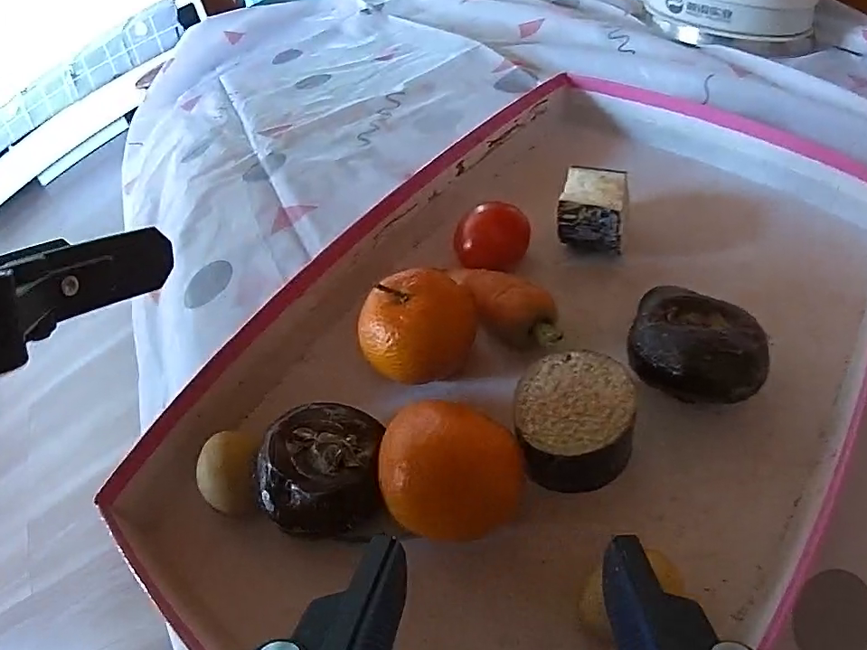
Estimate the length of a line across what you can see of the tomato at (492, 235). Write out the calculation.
True size: about 2.9 cm
Edges: (455, 232), (530, 239)
Size in the image = sqrt((530 - 455)^2 + (239 - 232)^2) = 75 px
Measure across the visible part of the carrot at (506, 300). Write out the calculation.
True size: about 2.2 cm
Edges: (492, 332), (518, 276)
Size in the image = sqrt((518 - 492)^2 + (332 - 276)^2) = 62 px
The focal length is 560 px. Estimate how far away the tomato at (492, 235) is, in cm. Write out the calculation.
Distance from the camera = focal length * true size / size in the image = 560 * 2.9 / 75 = 21.7 cm
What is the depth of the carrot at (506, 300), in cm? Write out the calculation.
Distance from the camera = focal length * true size / size in the image = 560 * 2.2 / 62 = 19.9 cm
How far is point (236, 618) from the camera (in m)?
0.155
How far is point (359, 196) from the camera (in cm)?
27.0
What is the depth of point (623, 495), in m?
0.165
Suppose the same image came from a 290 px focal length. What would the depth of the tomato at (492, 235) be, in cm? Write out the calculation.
Distance from the camera = focal length * true size / size in the image = 290 * 2.9 / 75 = 11.2 cm
